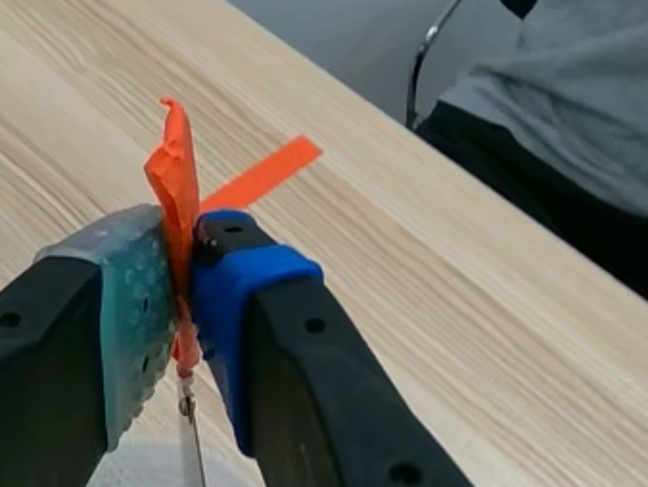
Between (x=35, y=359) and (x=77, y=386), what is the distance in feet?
0.044

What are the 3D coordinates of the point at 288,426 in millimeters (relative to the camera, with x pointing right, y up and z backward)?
(-4, -21, -87)

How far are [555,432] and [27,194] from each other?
0.308 metres

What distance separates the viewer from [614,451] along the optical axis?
396mm

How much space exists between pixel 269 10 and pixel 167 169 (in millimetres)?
898

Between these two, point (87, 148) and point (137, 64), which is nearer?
point (87, 148)

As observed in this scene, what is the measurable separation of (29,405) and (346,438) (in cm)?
3.7

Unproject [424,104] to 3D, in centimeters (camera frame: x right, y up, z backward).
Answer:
(13.6, 19.1, -103.9)

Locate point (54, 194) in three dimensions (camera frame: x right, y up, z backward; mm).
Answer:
(-151, 27, -410)

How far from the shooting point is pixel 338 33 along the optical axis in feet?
3.288

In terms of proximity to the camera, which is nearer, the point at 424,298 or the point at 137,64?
the point at 424,298

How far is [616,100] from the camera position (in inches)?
25.92

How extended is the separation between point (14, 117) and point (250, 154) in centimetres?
14.4

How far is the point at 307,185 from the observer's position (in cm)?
45.9

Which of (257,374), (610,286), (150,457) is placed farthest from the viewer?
(610,286)

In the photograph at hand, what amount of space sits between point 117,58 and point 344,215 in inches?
7.37

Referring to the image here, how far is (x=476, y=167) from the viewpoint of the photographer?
0.715m

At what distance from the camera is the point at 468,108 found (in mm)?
752

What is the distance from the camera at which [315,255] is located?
428 mm

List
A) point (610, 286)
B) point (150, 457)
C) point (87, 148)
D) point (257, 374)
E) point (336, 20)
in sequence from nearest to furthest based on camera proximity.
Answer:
point (257, 374) < point (150, 457) < point (87, 148) < point (610, 286) < point (336, 20)

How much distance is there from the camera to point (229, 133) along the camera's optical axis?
469 millimetres

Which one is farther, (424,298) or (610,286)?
(610,286)

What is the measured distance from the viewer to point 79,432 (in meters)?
0.098
